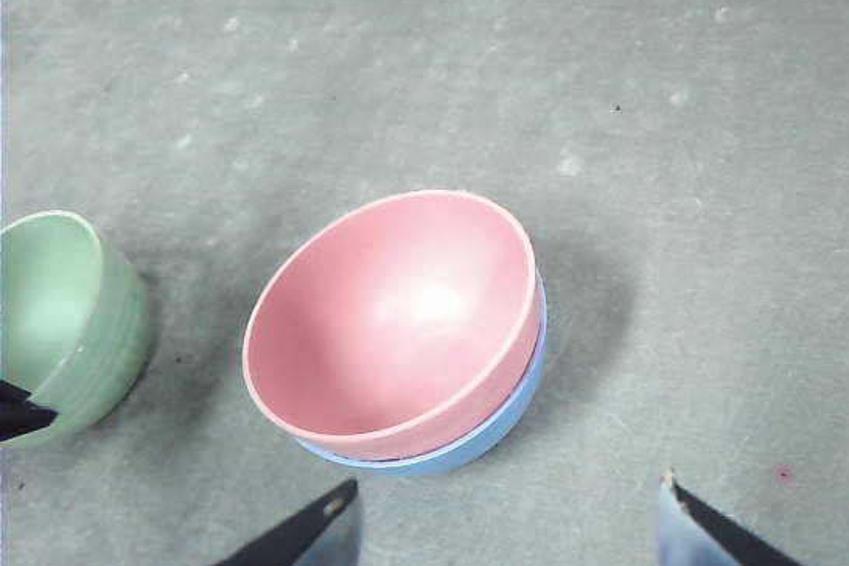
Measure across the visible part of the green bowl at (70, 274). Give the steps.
Real size ≈ 13.1 cm
Opposite edges: (75, 215), (75, 431)
Apparent size = 431 - 215 = 216 px
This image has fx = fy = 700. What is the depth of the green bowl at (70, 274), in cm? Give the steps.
Depth = focal length * real size / apparent size = 700 * 13.1 / 216 = 42.5 cm
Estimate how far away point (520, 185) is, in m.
0.47
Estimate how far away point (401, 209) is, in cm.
37.7
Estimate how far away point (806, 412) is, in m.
0.36
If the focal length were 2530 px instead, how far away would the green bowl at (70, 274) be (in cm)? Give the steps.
Depth = focal length * real size / apparent size = 2530 * 13.1 / 216 = 153.4 cm
